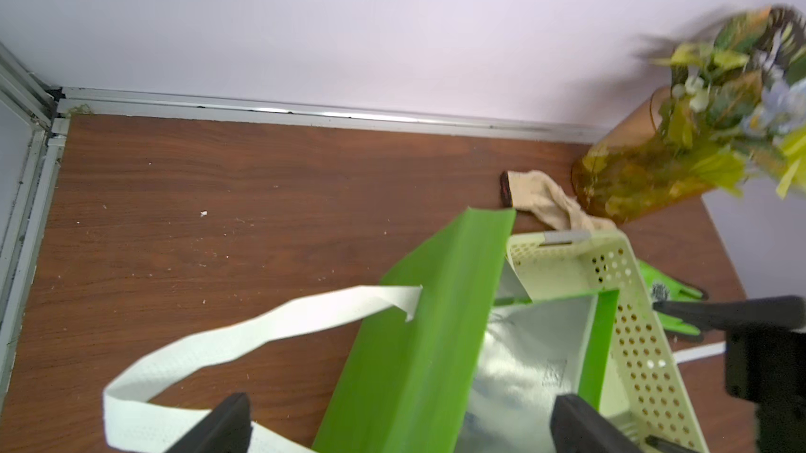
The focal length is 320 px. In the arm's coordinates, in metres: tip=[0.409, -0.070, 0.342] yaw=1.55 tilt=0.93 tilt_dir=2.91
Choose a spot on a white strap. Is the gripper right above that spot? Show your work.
White strap: pixel (143, 426)
Going straight down, the gripper lands at: (323, 381)
Gap right in the picture ≈ -0.100 m
Gap up in the picture ≈ -0.015 m
Picture right, in the arm's axes = (cos(yaw), sin(yaw)) = (cos(1.55), sin(1.55)) = (0.021, 1.000)
Picture up, in the arm's axes = (-sin(yaw), cos(yaw)) = (-1.000, 0.021)
Move = gap right * picture right + gap up * picture up = -0.100 * (0.021, 1.000) + (-0.015) * (-1.000, 0.021) = (0.013, -0.100) m
New position = tip + move = (0.409, -0.070) + (0.013, -0.100) = (0.422, -0.170) m
Length of the move = sqrt(0.013^2 + (-0.100)^2) = 0.101 m
Lined up (within 0.02 m)? 0.101 >= 0.02, so no
